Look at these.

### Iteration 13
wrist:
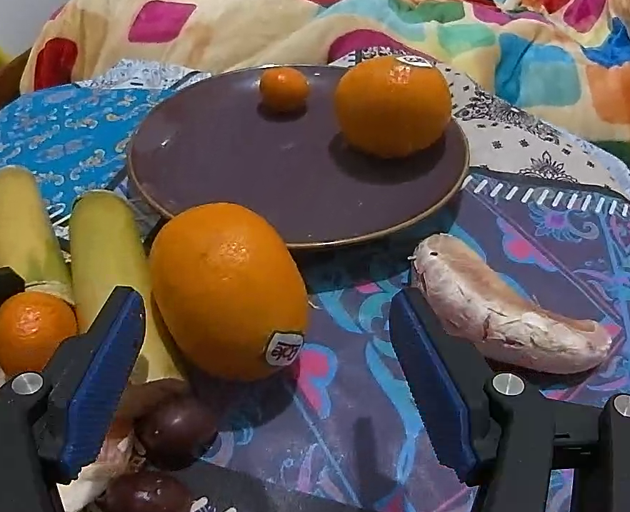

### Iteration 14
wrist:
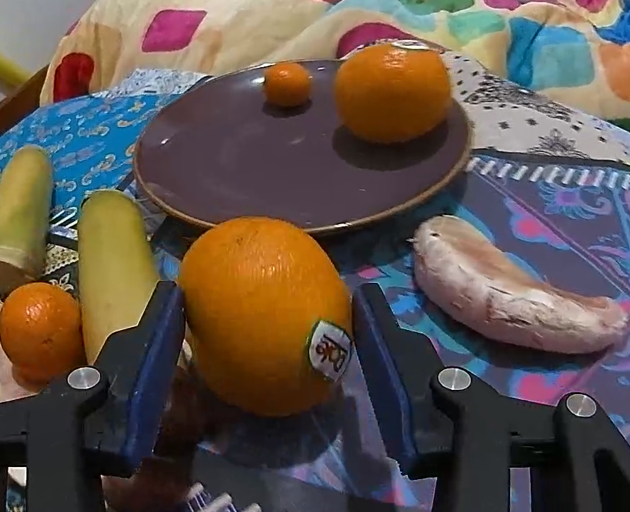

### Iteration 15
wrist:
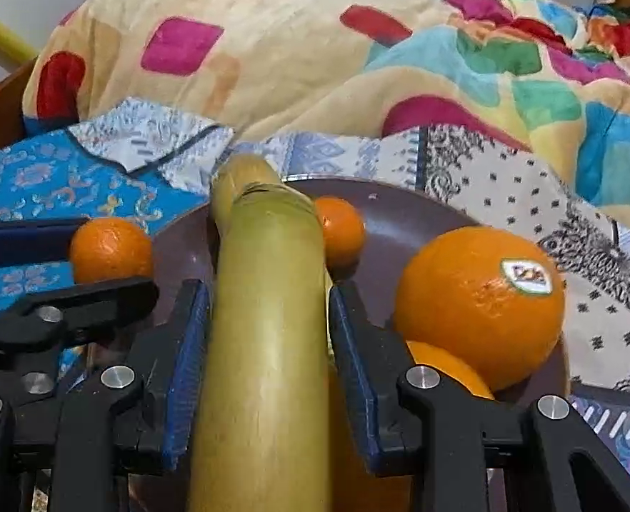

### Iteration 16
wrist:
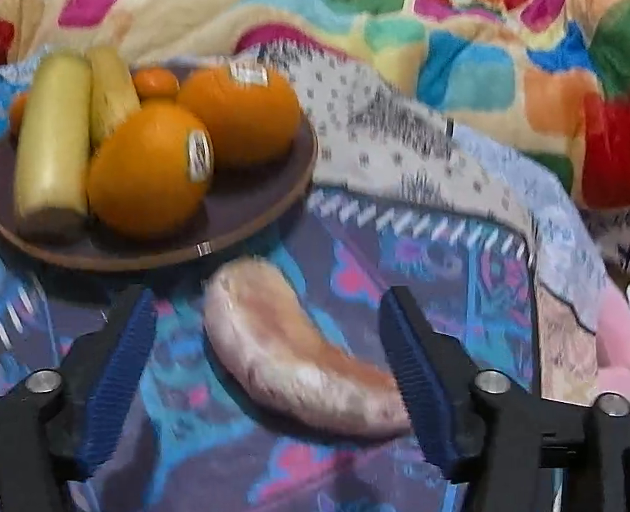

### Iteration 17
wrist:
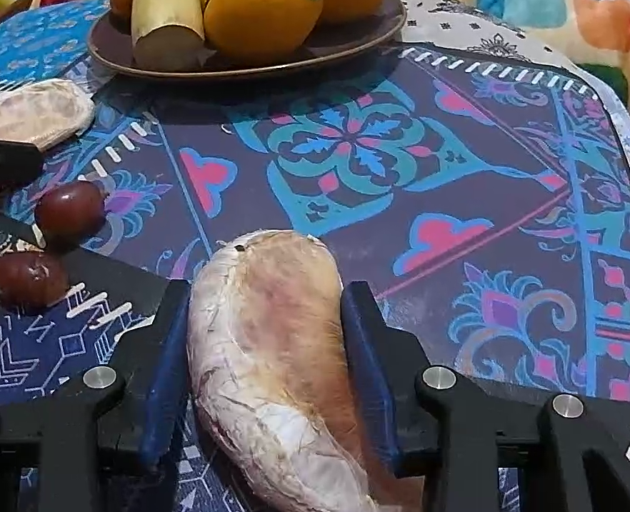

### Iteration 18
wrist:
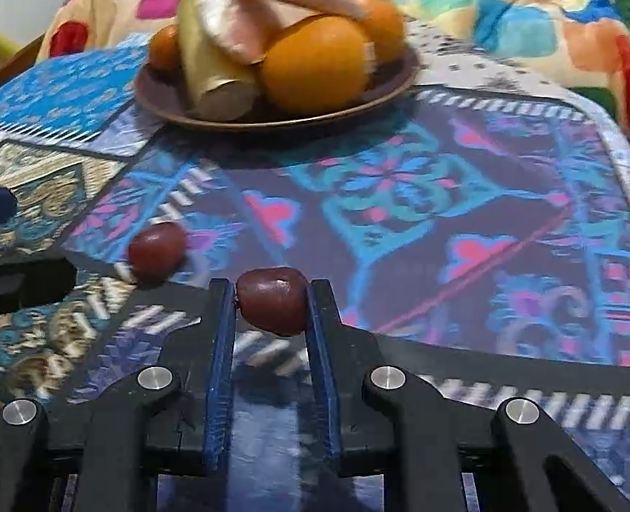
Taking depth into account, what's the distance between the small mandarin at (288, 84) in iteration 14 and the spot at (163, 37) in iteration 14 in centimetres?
36.2

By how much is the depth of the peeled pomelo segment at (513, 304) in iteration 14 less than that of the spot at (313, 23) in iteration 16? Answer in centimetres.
29.2

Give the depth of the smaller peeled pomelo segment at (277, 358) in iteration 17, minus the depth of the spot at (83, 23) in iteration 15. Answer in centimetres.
-39.9

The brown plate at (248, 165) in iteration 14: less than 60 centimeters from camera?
yes

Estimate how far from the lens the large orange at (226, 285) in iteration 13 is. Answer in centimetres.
12.4

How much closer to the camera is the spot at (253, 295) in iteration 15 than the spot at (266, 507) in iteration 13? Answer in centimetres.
2.1

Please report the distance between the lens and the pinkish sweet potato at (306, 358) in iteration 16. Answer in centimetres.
15.5

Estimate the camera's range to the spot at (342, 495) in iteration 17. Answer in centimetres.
8.5

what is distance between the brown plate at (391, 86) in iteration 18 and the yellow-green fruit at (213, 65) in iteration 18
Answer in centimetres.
10.6

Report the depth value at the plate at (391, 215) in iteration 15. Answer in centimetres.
22.4

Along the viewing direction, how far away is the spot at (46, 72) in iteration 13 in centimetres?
56.3

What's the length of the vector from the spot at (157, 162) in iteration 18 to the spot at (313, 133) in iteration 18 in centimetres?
8.7

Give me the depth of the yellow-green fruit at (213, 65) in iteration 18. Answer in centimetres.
20.8

